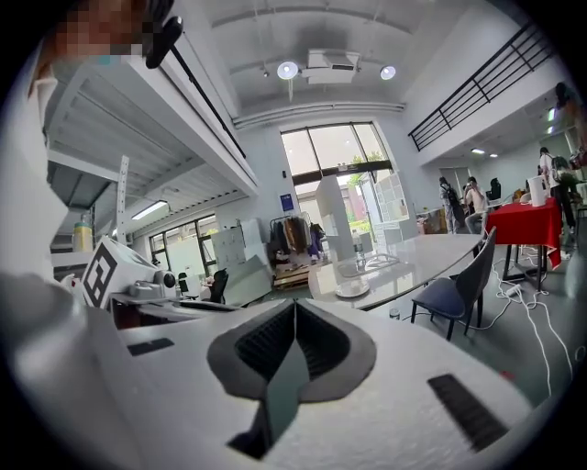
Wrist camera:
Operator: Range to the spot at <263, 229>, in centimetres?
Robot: 365.8 cm
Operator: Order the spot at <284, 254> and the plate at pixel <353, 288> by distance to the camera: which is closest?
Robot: The plate at pixel <353, 288>
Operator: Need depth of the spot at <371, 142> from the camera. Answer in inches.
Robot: 162.5 in
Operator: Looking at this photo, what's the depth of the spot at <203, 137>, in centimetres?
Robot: 126.2 cm
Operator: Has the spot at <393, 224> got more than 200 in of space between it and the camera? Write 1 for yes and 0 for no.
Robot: 0
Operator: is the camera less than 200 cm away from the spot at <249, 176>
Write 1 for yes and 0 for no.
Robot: 0
